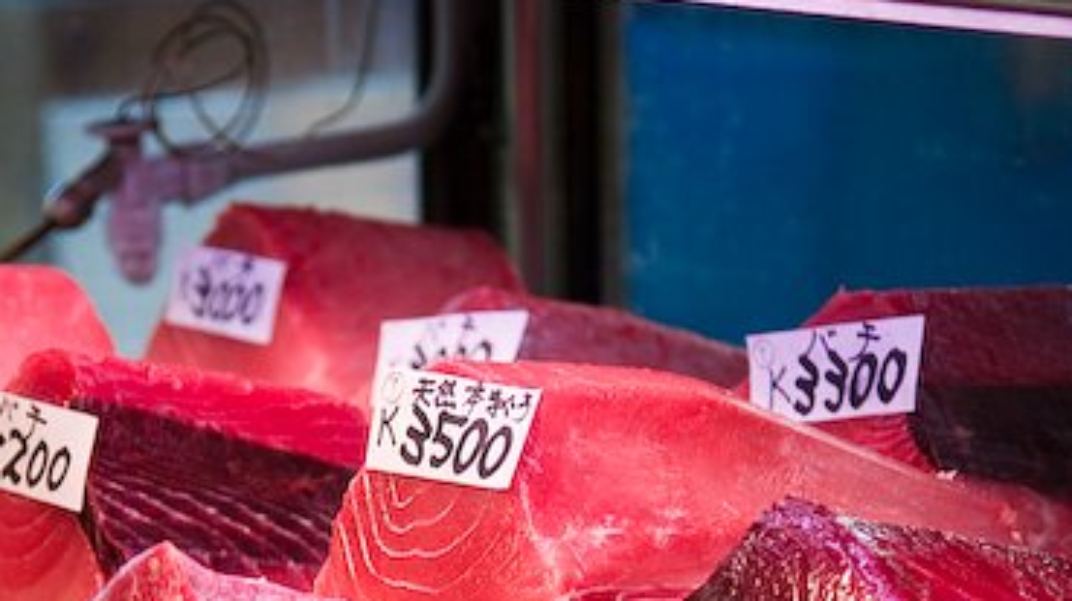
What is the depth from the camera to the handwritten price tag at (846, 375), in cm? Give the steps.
Edges: (748, 380), (922, 362)
True size parallel to the image plane ≈ 26.7 cm
Size in the image = √((922 - 748)² + (380 - 362)²) = 175 px
Focal length ≈ 2520 px
Distance from the camera = focal length · true size / size in the image = 2520 · 26.7 / 175 = 384.5 cm
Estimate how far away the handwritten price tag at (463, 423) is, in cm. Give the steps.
Edges: (371, 415), (526, 441)
True size parallel to the image plane ≈ 20.0 cm
Size in the image = √((526 - 371)² + (441 - 415)²) = 157 px
Distance from the camera = focal length · true size / size in the image = 2520 · 20.0 / 157 = 321.0 cm
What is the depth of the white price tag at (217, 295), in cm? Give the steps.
Edges: (172, 280), (279, 305)
True size parallel to the image plane ≈ 22.5 cm
Size in the image = √((279 - 172)² + (305 - 280)²) = 110 px
Distance from the camera = focal length · true size / size in the image = 2520 · 22.5 / 110 = 515.5 cm
